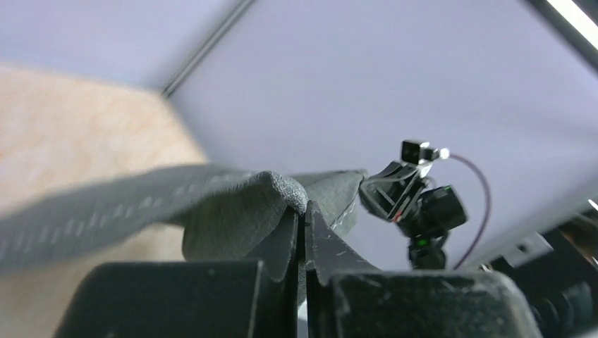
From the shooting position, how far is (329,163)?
0.95m

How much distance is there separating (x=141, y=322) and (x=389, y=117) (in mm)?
910

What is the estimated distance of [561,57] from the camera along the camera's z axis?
0.75 metres

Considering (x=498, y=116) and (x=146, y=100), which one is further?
(x=146, y=100)

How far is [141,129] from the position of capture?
829 millimetres

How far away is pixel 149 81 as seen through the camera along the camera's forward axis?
3.319 feet

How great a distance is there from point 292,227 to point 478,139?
86.9 cm

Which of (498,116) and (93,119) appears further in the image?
(498,116)

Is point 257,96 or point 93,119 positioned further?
point 257,96

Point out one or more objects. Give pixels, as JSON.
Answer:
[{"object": "cloth", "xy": [211, 204]}]

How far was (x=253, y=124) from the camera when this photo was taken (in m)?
1.02

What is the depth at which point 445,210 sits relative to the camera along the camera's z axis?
21.00 inches

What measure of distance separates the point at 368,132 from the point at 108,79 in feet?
2.55

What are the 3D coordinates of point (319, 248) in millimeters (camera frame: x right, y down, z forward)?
(5, 23, 88)

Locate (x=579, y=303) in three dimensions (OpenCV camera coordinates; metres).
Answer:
(0.714, 0.349, 0.783)

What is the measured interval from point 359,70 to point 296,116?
0.24m

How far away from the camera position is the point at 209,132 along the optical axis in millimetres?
1077

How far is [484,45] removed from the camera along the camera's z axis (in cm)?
79.7
